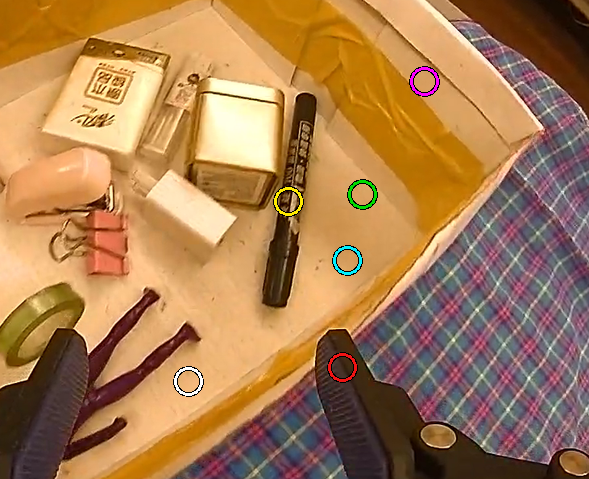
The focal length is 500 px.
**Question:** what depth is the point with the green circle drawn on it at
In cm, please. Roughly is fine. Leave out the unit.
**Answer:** 29

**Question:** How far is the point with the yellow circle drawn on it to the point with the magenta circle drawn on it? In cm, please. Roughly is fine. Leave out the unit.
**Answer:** 9

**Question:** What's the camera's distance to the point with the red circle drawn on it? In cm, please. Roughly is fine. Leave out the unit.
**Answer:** 10

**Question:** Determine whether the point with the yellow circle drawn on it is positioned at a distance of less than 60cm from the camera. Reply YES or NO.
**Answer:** YES.

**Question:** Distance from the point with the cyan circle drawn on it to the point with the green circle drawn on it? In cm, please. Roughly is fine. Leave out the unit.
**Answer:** 4

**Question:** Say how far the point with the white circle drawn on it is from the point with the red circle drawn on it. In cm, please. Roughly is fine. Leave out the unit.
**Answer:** 15

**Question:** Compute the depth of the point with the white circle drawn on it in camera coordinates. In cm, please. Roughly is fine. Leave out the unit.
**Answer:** 23

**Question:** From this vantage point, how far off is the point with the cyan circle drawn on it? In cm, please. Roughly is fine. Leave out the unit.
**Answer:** 27

